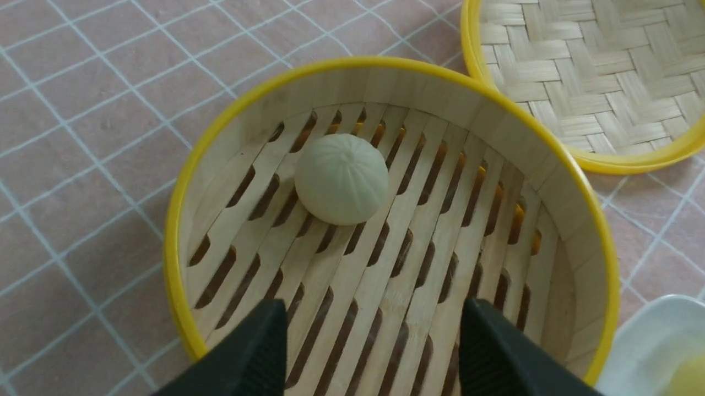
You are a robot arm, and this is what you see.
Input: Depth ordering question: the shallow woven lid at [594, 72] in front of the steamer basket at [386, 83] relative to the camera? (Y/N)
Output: N.
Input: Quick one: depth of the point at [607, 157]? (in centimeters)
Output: 34.4
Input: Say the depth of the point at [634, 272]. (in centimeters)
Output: 30.7
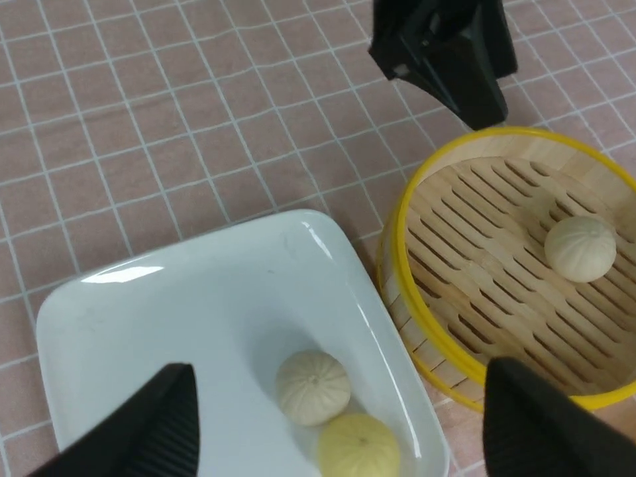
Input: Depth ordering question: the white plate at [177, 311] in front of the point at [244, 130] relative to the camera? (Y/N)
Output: Y.
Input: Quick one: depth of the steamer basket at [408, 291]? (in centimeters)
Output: 41.8
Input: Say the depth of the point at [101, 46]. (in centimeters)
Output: 55.5
